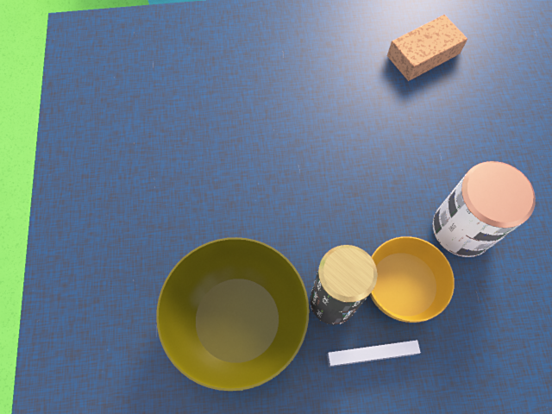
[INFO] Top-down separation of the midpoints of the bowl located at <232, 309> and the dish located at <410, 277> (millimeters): 196 mm
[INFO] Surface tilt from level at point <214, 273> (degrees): 45°
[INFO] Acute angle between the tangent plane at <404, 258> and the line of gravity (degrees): 89°
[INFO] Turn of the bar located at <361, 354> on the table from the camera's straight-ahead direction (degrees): 82°
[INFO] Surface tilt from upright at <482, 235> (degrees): 0°
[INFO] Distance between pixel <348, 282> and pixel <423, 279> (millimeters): 168 mm
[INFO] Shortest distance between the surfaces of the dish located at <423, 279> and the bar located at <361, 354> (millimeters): 19 mm
